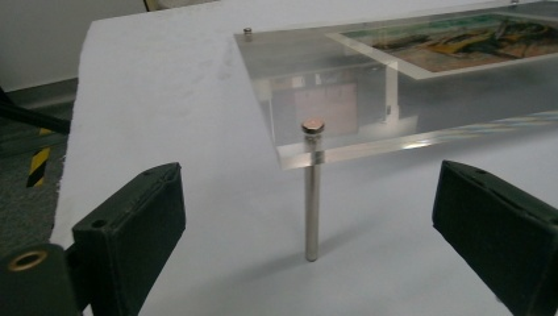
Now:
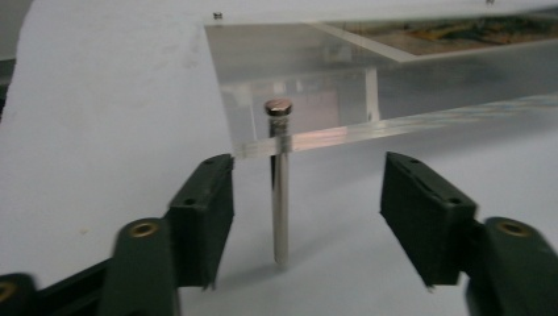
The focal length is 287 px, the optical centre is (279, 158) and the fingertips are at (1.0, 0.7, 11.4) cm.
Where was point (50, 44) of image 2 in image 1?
[105, 65]
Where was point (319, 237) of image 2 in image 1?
[347, 230]
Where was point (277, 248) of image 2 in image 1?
[308, 246]
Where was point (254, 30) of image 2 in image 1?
[282, 43]
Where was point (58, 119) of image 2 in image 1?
[115, 129]
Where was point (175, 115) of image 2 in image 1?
[214, 122]
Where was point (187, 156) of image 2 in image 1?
[225, 158]
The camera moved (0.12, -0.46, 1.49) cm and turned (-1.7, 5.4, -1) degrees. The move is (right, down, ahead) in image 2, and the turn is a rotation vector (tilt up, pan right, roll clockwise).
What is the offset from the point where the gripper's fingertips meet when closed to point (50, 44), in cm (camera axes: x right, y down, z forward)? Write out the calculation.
In image 1: (105, 65)
Lens distortion: small
With the camera's turn undone = (105, 65) rotated by (1.7, -5.4, 1) degrees = (65, 45)
Shift in x = 65 - 50 = 15 px
Pixels from centre = 65 - 279 = -214 px
Depth = (focal length × move right - pixels from centre × move ahead) / shift = (287 × 0.12 - (-214) × 1.49) / 15 = (34.44 - (-318.86)) / 15 = 353.3 / 15 = 23.6 cm
Right of the camera ≈ -19.1 cm
Down from the camera ≈ -9.5 cm
From the fingertips = (right, down, depth) - fingertips = (-19.1, -9.5, 23.6) - (1.0, 0.7, 11.4) = (-20.1, -10.2, 12.2) cm
Is that point where the fingertips would close? no
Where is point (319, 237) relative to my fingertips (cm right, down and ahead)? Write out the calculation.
In image 1: (347, 230)
Lens distortion: small
With the camera's turn undone = (347, 230) rotated by (1.7, -5.4, 1) degrees = (317, 221)
Shift in y = 221 - 237 = -16 px
Pixels from centre = 221 - 158 = 63 px
Depth = (focal length × move down - pixels from centre × move ahead) / shift = (287 × (-0.46) - 63 × 1.49) / (-16) = (-132.02 - 93.87) / (-16) = -225.89 / (-16) = 14.1 cm
Right of the camera = (x - centre x) × depth / focal length = (319 - 279) × 14.1 / 287 = 2.0 cm
Down from the camera = (y - centre y) × depth / focal length = (237 - 158) × 14.1 / 287 = 3.9 cm
From the fingertips = (right, down, depth) - fingertips = (2.0, 3.9, 14.1) - (1.0, 0.7, 11.4) = (1.0, 3.2, 2.7) cm
Is that point where the fingertips would close? no
